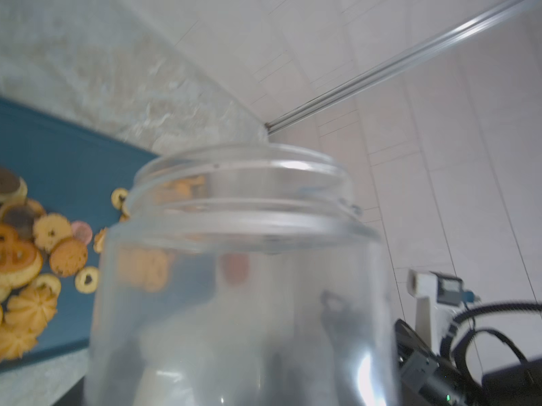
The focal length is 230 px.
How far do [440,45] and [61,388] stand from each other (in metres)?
1.026

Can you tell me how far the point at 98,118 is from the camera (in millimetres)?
307

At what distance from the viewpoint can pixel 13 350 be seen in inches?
7.32

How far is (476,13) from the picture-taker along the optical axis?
0.646m

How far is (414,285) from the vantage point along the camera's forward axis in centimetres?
30.7

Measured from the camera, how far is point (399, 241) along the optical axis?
70.0 cm

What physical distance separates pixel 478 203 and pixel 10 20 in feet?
3.053

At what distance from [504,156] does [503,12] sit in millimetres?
322

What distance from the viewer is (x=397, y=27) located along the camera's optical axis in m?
0.634

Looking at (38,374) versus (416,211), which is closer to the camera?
(38,374)

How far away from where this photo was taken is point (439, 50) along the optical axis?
2.323ft

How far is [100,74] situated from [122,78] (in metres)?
0.036

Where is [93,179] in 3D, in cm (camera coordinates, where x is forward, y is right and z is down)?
(28.2, -24.4, -3.0)

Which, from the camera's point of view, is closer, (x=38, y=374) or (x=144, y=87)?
(x=38, y=374)

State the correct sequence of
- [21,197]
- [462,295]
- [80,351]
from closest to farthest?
[21,197] → [80,351] → [462,295]

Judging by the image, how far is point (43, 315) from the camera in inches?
8.07

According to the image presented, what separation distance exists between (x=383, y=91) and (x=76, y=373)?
36.56 inches

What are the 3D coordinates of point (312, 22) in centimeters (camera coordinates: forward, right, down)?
(56.6, 9.1, -39.4)

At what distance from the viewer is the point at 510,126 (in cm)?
63.4

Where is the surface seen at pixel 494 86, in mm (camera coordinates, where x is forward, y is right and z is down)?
(656, 543, -269)

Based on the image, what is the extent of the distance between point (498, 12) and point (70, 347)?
1.053 metres

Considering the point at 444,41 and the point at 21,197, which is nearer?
the point at 21,197

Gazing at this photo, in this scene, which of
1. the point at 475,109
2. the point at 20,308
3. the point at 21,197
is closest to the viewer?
the point at 20,308
